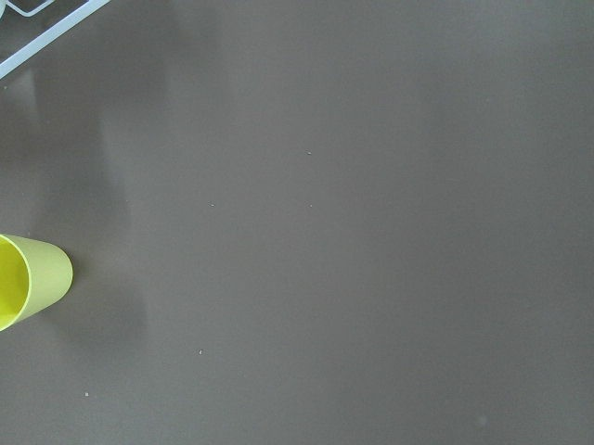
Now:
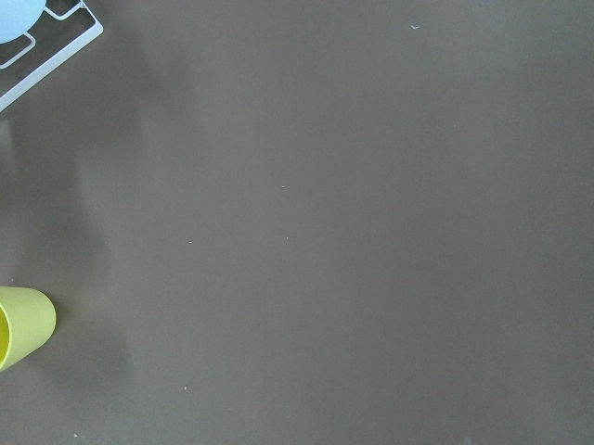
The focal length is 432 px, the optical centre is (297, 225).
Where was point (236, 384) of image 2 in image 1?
[251, 351]
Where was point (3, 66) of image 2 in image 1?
[30, 13]
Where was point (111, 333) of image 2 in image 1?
[128, 292]
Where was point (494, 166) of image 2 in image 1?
[526, 145]
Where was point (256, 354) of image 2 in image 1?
[274, 322]
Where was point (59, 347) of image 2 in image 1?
[74, 304]
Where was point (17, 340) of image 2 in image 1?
[33, 294]
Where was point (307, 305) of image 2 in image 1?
[328, 276]
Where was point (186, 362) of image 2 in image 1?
[202, 327]
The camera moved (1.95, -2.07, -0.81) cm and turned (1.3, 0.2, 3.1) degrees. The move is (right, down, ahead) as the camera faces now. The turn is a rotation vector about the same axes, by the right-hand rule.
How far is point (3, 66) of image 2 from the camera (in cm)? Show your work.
In image 1: (30, 13)
Lens distortion: small
With the camera's turn undone = (30, 13) rotated by (-1.3, -0.2, -3.1) degrees = (20, 39)
Shift in y = 39 - 66 = -27 px
Pixels from centre = 39 - 225 = -186 px
Depth = (focal length × move down - pixels from centre × move ahead) / shift = (432 × (-2.07) - (-186) × (-0.81)) / (-27) = (-894.24 - 150.66) / (-27) = -1044.9 / (-27) = 38.7 cm
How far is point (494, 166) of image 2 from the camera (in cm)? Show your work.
In image 1: (526, 145)
Lens distortion: small
With the camera's turn undone = (526, 145) rotated by (-1.3, -0.2, -3.1) degrees = (519, 143)
Shift in x = 519 - 494 = 25 px
Pixels from centre = 519 - 297 = 222 px
Depth = (focal length × move right - pixels from centre × move ahead) / shift = (432 × 1.95 - 222 × (-0.81)) / 25 = (842.4 - (-179.82)) / 25 = 1022.22 / 25 = 40.9 cm
